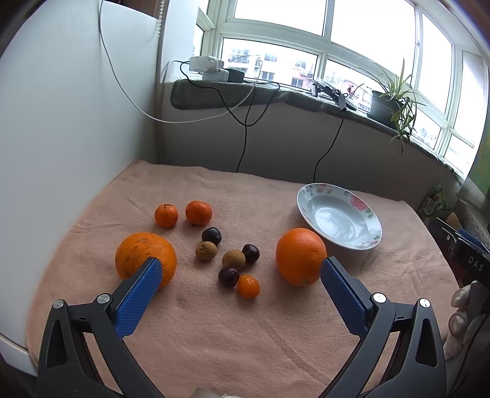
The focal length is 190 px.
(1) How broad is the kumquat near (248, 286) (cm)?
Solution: 2.6 cm
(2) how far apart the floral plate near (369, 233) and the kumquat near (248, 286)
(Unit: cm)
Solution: 24.8 cm
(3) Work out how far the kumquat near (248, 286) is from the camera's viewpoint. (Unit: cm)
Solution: 19.2 cm
